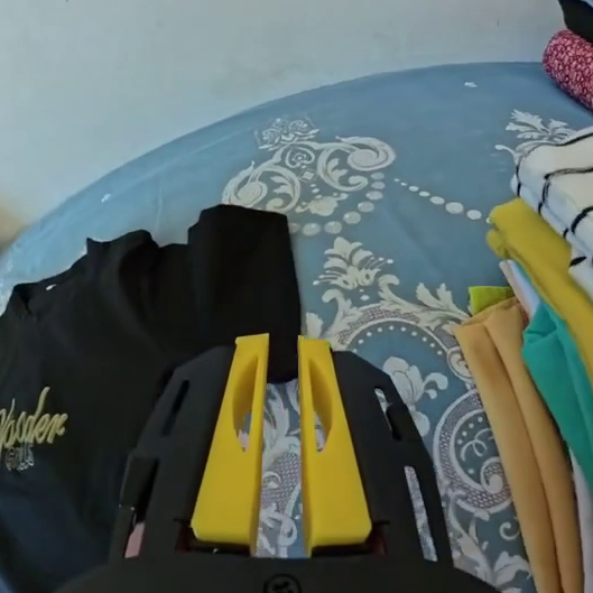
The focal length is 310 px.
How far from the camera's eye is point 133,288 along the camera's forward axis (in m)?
0.358

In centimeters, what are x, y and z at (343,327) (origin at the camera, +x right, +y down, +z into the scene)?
(3.9, 2.5, 25.7)

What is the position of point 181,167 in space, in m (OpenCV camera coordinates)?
(-0.211, -0.246, 0.546)

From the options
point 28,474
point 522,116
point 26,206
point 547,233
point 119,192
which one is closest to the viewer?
point 547,233

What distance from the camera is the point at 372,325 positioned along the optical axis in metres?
0.251

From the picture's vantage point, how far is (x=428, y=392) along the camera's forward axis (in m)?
0.209

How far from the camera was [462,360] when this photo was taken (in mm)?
215

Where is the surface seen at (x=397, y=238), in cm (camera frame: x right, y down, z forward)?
(10.0, -6.0, 30.6)

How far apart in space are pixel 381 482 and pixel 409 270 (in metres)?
0.241

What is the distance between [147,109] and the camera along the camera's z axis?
605mm

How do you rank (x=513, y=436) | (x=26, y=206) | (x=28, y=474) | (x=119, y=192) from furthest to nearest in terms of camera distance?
1. (x=26, y=206)
2. (x=119, y=192)
3. (x=28, y=474)
4. (x=513, y=436)

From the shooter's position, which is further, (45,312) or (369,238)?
(45,312)

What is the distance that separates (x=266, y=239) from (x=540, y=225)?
261 millimetres

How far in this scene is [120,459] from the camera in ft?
0.776

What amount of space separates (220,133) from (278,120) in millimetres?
123

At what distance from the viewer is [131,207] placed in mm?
517

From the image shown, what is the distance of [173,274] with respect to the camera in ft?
1.182

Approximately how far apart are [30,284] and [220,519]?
655 millimetres

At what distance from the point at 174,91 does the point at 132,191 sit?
251 millimetres

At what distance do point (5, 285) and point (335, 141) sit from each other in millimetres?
793

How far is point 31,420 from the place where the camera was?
0.956 feet

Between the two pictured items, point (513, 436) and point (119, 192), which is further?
point (119, 192)

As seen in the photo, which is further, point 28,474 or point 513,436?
point 28,474
